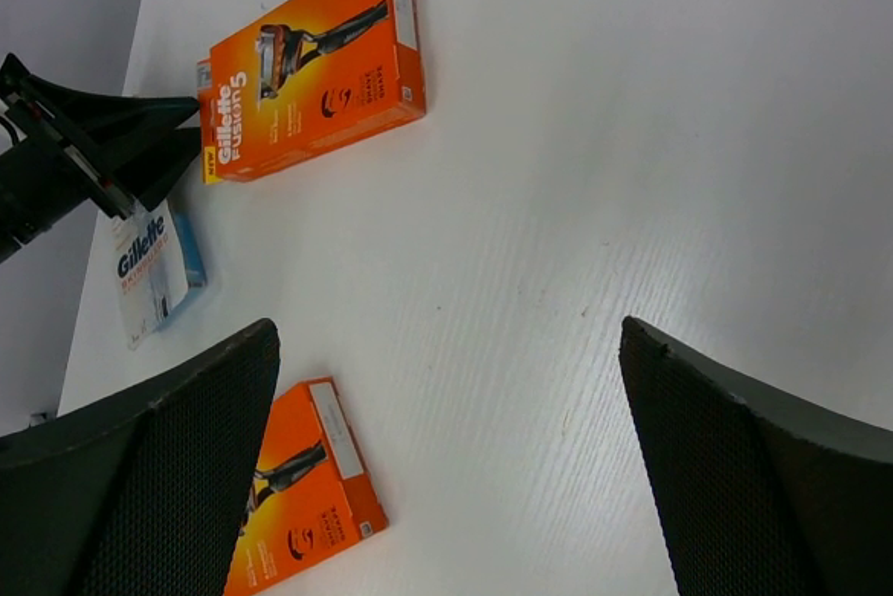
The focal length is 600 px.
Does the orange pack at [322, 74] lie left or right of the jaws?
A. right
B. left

B

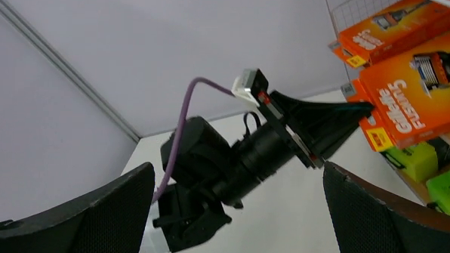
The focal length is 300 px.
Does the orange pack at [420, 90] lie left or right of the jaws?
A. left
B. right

B

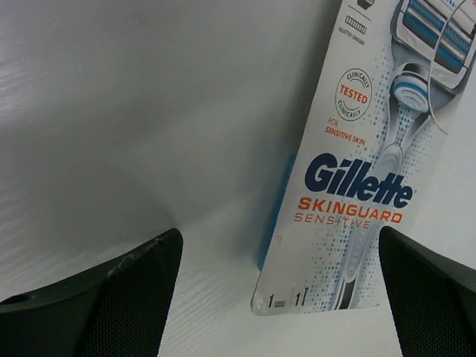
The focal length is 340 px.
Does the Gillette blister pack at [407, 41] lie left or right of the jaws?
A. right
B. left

A

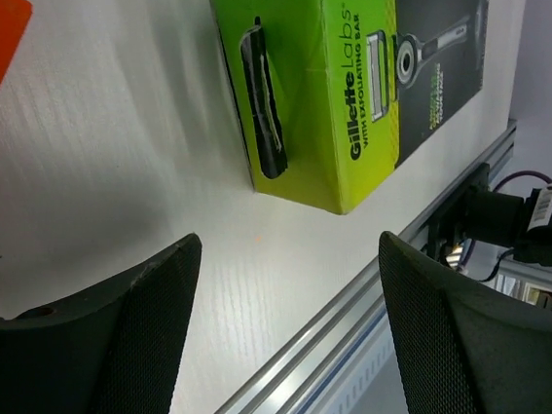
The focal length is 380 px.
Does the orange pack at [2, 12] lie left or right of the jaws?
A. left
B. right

A

